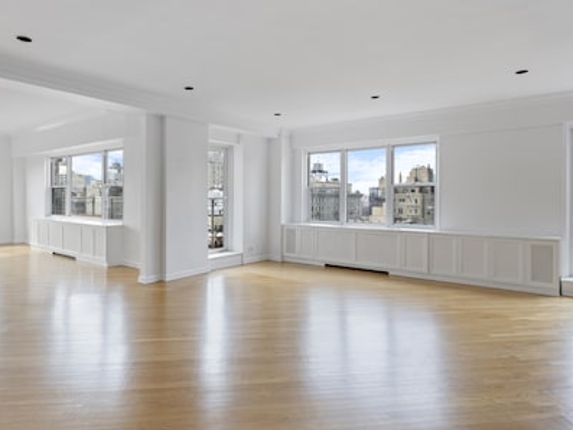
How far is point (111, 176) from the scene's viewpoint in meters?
7.47

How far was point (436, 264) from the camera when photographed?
6.27 meters

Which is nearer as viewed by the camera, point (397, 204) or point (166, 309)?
point (166, 309)

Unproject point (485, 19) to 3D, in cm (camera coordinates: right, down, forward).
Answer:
(151, -149, 305)

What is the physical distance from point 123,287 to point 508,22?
5.17 metres

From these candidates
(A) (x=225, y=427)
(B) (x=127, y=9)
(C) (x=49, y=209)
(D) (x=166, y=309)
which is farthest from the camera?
(C) (x=49, y=209)

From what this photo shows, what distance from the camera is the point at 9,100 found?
5.76m

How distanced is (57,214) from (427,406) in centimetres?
875

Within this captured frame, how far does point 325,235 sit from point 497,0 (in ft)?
16.6

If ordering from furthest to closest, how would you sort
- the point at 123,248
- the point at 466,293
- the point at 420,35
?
the point at 123,248 → the point at 466,293 → the point at 420,35

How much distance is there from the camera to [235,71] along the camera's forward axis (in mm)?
4282

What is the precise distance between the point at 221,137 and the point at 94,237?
297 centimetres

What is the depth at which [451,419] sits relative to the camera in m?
2.38

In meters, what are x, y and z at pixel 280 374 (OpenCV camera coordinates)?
(-0.05, 1.13, 2.87)

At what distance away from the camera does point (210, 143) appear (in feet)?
23.1

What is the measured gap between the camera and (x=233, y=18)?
2.93 m

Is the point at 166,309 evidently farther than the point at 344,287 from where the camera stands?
No

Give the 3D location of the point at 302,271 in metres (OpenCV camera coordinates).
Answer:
(0.25, 0.96, 6.84)

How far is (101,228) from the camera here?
6900 millimetres

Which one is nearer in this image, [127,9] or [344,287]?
[127,9]

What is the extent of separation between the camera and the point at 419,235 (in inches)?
252

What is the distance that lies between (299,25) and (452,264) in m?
4.45

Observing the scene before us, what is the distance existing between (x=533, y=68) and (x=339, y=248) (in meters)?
4.02
